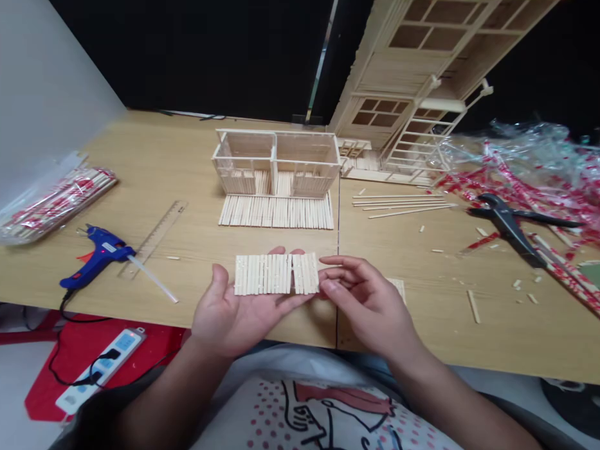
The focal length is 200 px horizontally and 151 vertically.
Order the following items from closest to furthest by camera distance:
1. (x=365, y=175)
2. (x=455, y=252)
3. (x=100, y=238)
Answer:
(x=100, y=238)
(x=455, y=252)
(x=365, y=175)

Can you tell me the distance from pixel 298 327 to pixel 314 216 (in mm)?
241

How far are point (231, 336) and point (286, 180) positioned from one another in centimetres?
36.0

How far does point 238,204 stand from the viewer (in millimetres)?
387

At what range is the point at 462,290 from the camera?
368 mm

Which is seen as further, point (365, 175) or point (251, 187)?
point (365, 175)

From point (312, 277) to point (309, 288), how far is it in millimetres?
17

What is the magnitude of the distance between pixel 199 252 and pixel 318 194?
10.24 inches

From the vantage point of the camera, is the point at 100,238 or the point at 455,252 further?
the point at 455,252

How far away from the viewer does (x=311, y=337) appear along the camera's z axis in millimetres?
284

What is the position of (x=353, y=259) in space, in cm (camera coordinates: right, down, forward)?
(5.8, 5.2, 24.3)

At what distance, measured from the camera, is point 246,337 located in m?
0.213

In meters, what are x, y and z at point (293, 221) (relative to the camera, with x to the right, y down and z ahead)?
(-0.014, -0.009, 0.383)

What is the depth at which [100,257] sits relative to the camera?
0.921 ft

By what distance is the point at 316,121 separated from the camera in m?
0.554

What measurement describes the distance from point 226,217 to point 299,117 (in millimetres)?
417

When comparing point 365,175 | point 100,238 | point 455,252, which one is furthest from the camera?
point 365,175

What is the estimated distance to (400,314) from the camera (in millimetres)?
204

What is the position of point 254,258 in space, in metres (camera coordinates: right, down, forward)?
(-0.057, 0.054, 0.244)

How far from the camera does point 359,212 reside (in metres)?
0.425

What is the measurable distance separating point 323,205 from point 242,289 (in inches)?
10.34

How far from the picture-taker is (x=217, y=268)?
0.757 feet
